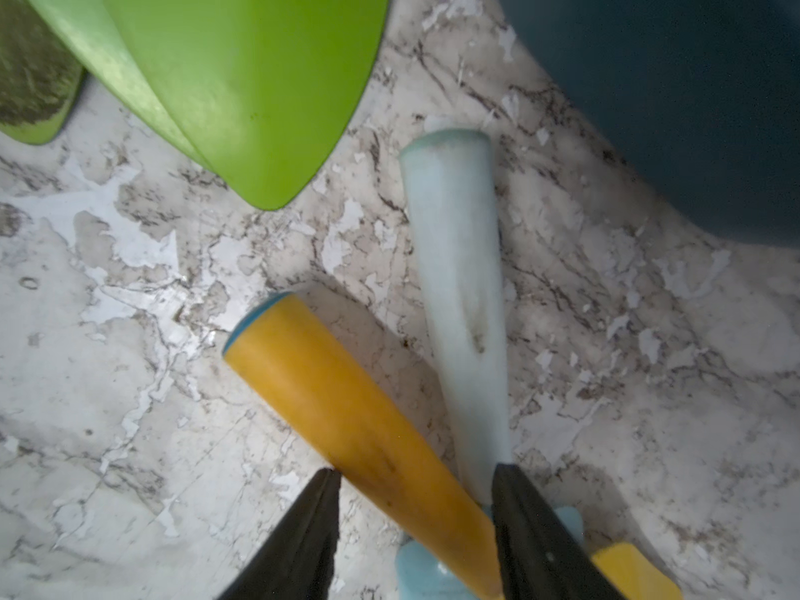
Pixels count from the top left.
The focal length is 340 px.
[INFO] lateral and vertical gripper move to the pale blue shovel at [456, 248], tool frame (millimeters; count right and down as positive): [12, -58]
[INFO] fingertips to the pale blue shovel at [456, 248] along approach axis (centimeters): 2.6
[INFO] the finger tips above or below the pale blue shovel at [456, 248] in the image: below
